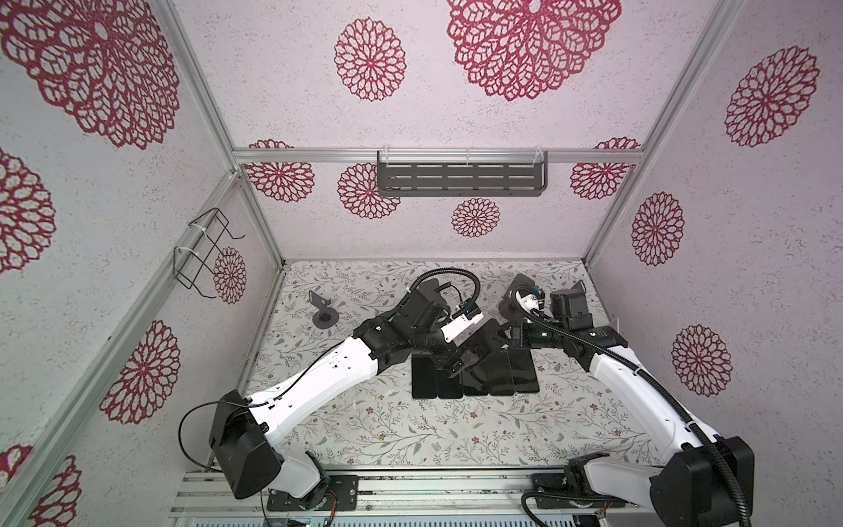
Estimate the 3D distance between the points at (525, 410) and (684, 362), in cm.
42.2
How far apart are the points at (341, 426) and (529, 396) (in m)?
0.517
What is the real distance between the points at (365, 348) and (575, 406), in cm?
67.3
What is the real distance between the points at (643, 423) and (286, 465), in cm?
54.7
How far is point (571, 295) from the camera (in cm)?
62.3
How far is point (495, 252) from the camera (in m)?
1.283
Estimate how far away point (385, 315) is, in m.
0.588
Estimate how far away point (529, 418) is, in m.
0.869
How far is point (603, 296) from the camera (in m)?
1.198
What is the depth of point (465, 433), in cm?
84.4
